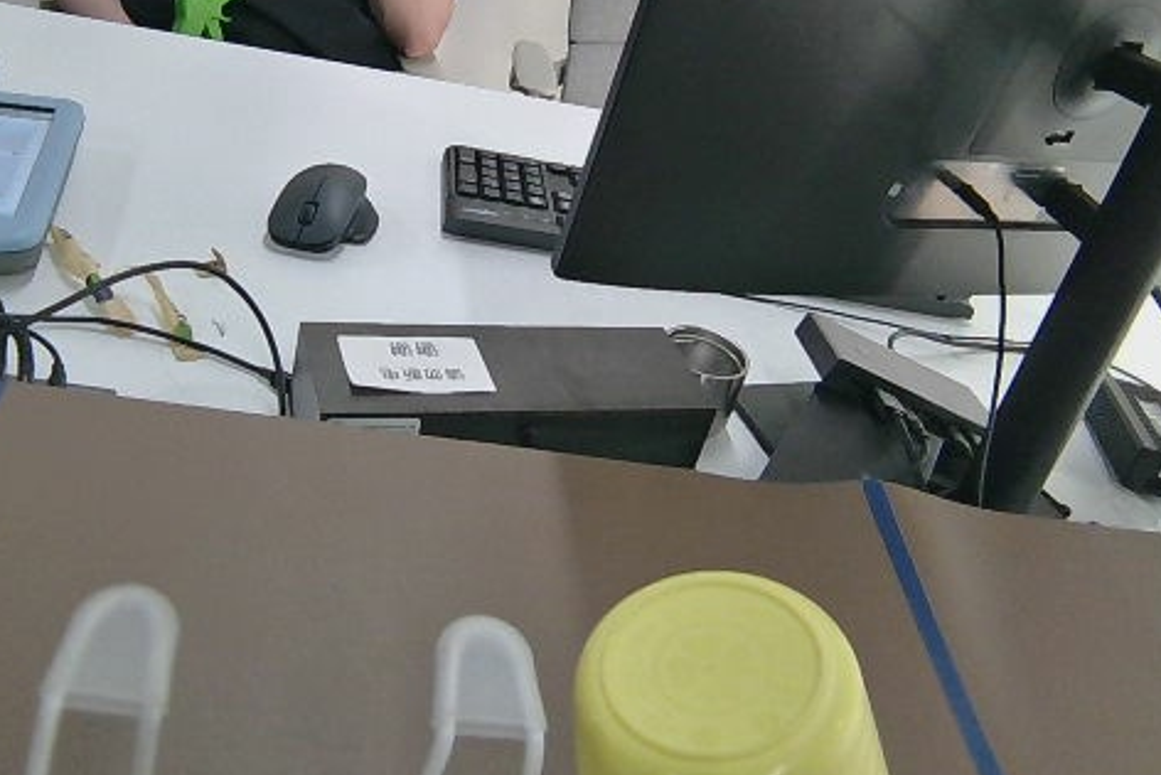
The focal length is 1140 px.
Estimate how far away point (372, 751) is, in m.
0.369
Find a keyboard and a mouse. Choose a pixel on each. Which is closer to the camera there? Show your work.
Keyboard: pixel (498, 195), depth ≈ 91.8 cm
Mouse: pixel (323, 212), depth ≈ 81.9 cm
Depths: 81.9 < 91.8
Closer: mouse
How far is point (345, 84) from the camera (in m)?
1.087
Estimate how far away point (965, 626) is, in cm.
47.7
